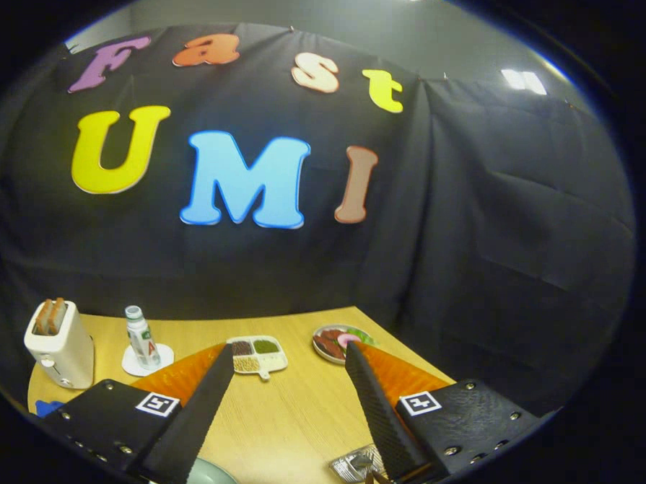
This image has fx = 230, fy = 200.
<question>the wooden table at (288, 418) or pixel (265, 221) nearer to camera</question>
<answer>The wooden table at (288, 418) is closest.</answer>
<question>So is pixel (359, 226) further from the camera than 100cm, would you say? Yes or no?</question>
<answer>no</answer>
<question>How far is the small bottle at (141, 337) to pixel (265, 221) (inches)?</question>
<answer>It's about 18.6in.</answer>
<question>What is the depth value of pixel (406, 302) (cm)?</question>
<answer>Maybe 93.6cm.</answer>
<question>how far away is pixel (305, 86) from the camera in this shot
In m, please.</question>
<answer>I'd estimate 0.561m.</answer>
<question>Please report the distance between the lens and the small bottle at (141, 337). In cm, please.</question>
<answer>Its depth is about 32.4cm.</answer>
